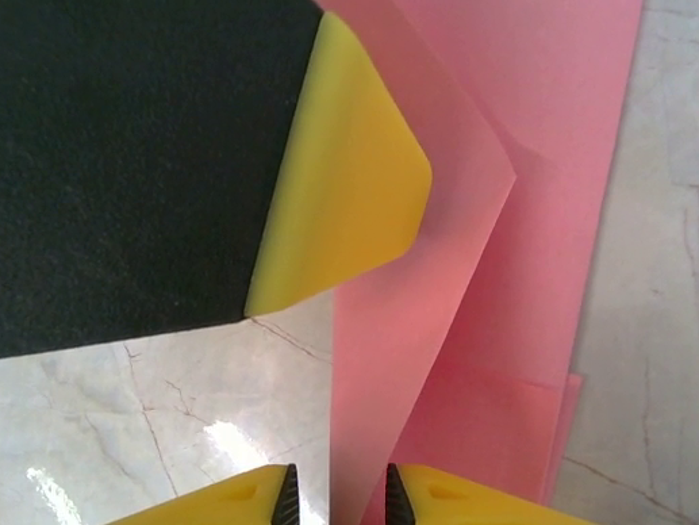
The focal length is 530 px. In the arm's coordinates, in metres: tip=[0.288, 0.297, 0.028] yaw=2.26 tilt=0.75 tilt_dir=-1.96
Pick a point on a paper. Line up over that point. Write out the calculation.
Paper: at (472, 401)
Where the gripper would land: (374, 477)
Offset right in the picture ~ 0.021 m
Offset up in the picture ~ 0.015 m
Picture right, in the arm's axes = (cos(yaw), sin(yaw)) = (cos(2.26), sin(2.26)) = (-0.636, 0.772)
Picture up, in the arm's axes = (-sin(yaw), cos(yaw)) = (-0.772, -0.636)
Move = offset right * picture right + offset up * picture up = 0.021 * (-0.636, 0.772) + 0.015 * (-0.772, -0.636) = (-0.025, 0.007) m
Goal = tip + move = (0.288, 0.297) + (-0.025, 0.007) = (0.263, 0.304) m
Distance to move = sqrt((-0.025)**2 + 0.007**2) = 0.026 m
Lined up already (within 0.02 m)? 0.026 >= 0.02, so no
